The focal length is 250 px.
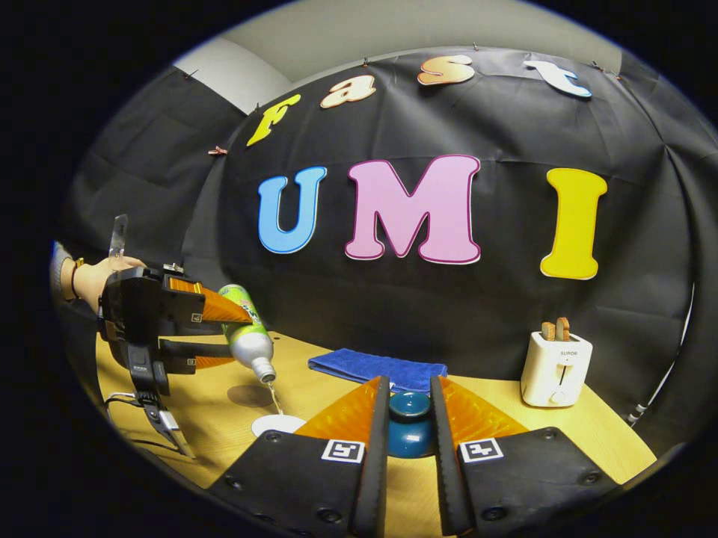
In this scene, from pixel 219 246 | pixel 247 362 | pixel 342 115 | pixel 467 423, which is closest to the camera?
pixel 467 423

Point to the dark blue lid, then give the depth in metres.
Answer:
[409,430], 0.088 metres

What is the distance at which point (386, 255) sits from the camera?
664 mm

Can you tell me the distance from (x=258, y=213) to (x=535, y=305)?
1.069 meters

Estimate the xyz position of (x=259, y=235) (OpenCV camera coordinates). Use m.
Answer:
(-0.431, -0.162, 0.959)

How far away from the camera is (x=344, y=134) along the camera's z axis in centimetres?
74.9

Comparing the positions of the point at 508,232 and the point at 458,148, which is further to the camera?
the point at 458,148

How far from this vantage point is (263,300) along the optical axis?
3.162ft

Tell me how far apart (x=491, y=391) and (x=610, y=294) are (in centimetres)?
40.2

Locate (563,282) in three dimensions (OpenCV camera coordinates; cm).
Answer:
(45.8, 3.1, 40.1)

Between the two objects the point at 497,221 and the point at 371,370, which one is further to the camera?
the point at 371,370

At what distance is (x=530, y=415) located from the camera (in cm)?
28.8

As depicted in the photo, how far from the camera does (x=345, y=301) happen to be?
748 millimetres

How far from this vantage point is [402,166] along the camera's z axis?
62.3 centimetres

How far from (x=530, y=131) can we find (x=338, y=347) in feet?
3.155

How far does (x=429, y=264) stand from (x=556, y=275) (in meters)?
0.322

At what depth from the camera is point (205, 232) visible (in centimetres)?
115.5

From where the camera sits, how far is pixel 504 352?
506 mm
